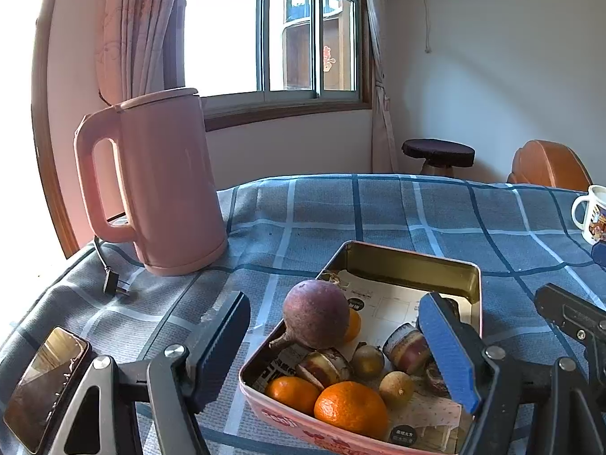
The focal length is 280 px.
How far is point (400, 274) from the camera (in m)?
0.30
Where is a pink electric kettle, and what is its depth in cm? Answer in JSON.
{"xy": [160, 182], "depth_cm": 27.5}
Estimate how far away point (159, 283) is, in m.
0.29
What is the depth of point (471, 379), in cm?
6.7
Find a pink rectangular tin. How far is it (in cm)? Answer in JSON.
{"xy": [437, 267], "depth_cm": 27.4}
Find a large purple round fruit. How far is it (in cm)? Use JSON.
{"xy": [315, 313], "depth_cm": 16.9}
